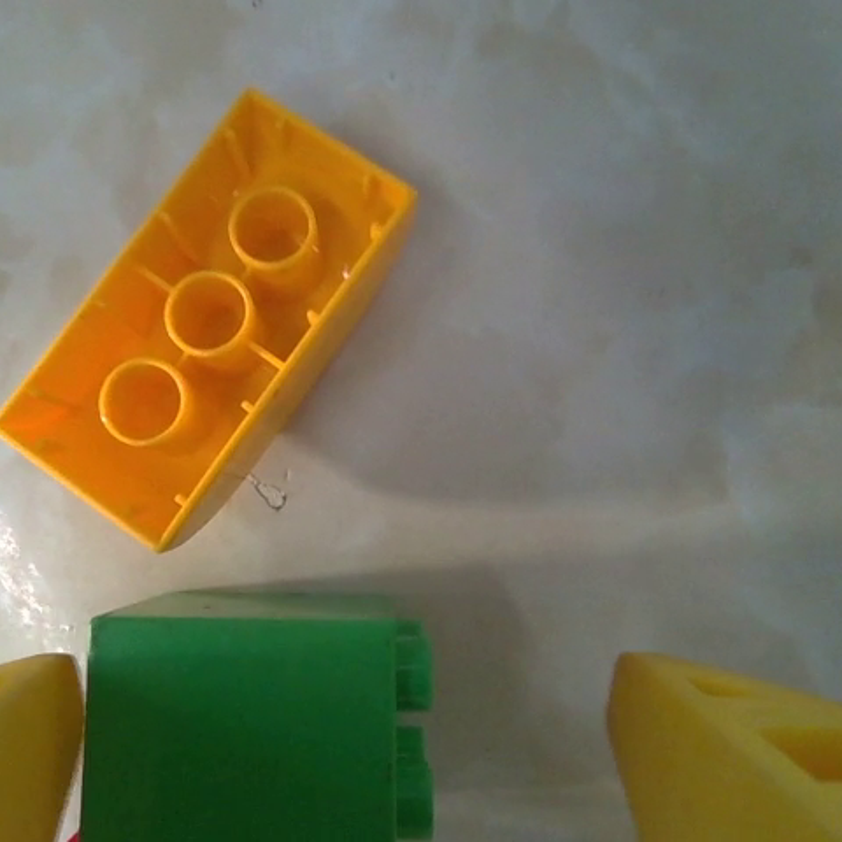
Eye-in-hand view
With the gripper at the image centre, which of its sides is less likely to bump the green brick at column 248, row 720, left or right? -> right
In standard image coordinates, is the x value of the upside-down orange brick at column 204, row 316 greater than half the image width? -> no
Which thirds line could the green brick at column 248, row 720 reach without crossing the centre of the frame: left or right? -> left
